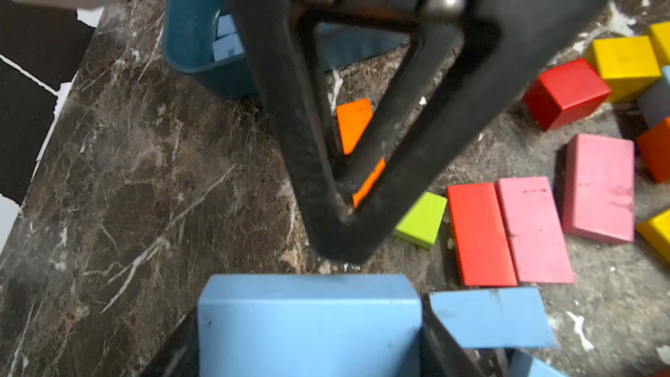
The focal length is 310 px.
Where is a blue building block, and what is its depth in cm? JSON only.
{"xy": [302, 340], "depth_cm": 8.1}
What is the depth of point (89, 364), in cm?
25.9
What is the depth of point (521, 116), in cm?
22.9
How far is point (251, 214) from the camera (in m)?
0.267
